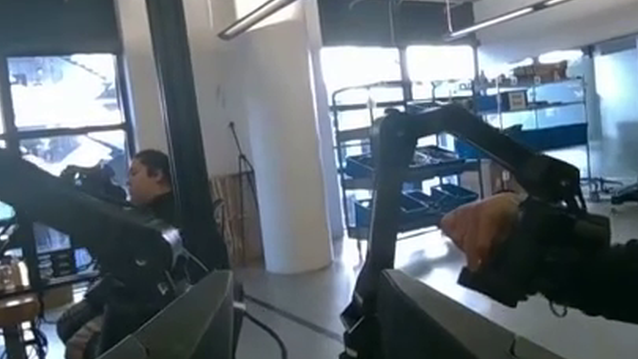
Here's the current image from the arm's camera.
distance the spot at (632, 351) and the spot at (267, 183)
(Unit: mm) ~3039 mm
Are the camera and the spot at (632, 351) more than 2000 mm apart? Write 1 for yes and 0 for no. 1
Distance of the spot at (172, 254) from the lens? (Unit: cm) About 44.9 cm.
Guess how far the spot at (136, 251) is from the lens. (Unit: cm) That's 43.9 cm.
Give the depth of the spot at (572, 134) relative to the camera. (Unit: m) 5.600 m.
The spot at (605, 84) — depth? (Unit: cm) Estimated at 545.2 cm.
